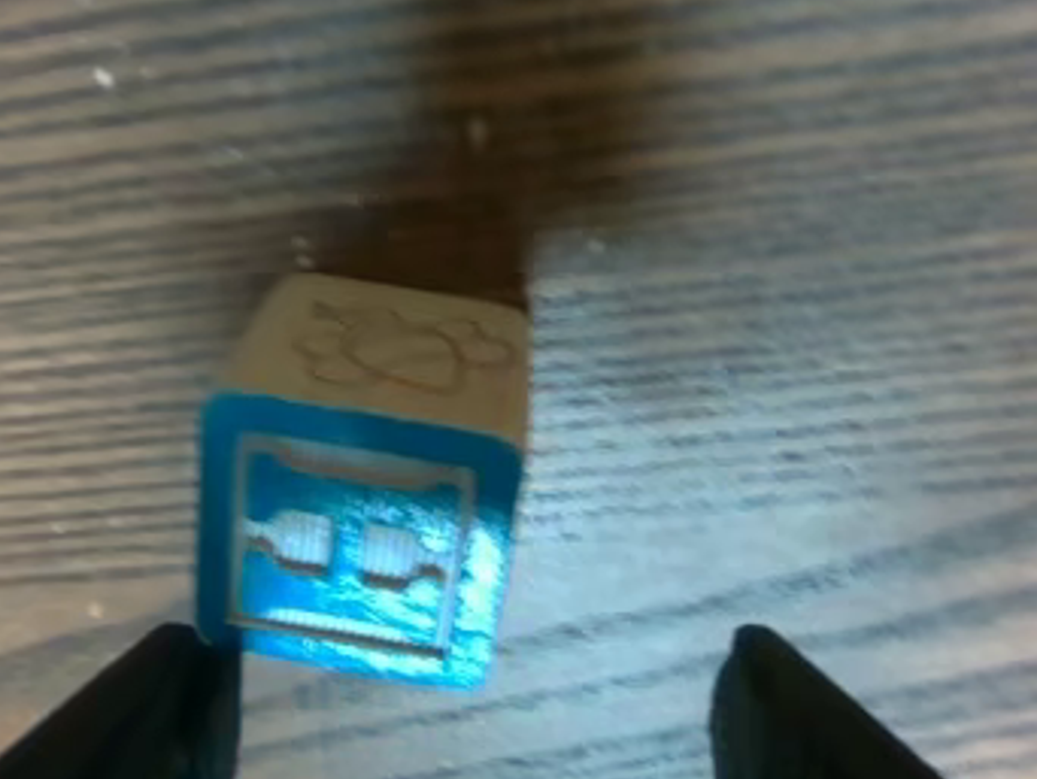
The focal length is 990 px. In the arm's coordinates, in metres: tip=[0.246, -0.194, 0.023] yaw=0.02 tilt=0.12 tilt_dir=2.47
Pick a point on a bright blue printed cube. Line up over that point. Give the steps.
Bright blue printed cube: pixel (362, 516)
Going straight down, the gripper lands at: (430, 683)
Offset right in the picture ≈ -0.006 m
Offset up in the picture ≈ 0.020 m
Picture right, in the arm's axes = (cos(yaw), sin(yaw)) = (cos(0.02), sin(0.02)) = (1.000, 0.020)
Picture up, in the arm's axes = (-sin(yaw), cos(yaw)) = (-0.020, 1.000)
Move = offset right · picture right + offset up · picture up = -0.006 · (1.000, 0.020) + 0.020 · (-0.020, 1.000) = (-0.006, 0.020) m
New position = tip + move = (0.246, -0.194) + (-0.006, 0.020) = (0.240, -0.174) m
Distance to move = √((-0.006)² + 0.020²) = 0.021 m
Lined up before moving (within 0.02 m)? 0.021 ≥ 0.02, so no
